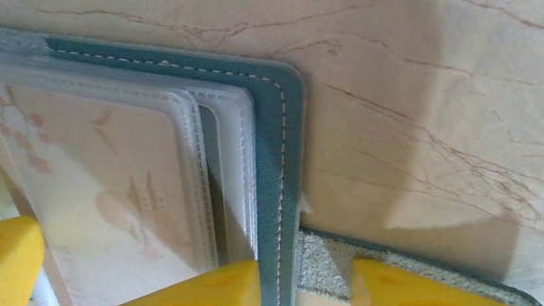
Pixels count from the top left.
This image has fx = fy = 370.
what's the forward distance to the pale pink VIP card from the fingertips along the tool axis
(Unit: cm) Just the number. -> 0.6
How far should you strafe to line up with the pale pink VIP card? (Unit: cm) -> left by 4.9
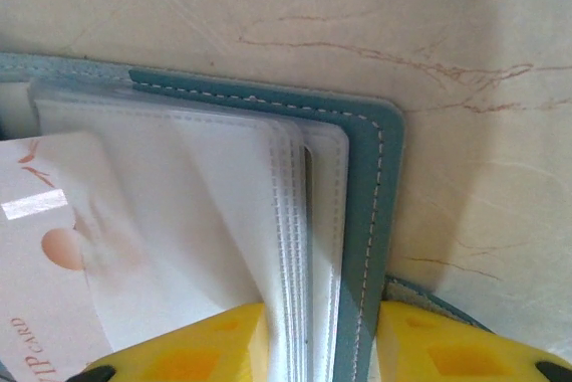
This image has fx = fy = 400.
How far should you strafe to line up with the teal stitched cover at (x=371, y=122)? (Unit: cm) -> right by 0.8
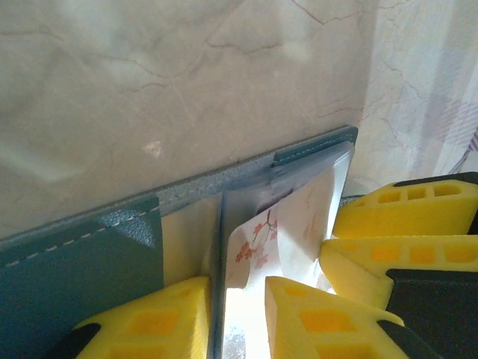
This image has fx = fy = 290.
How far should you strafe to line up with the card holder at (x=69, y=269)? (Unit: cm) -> left by 3.5
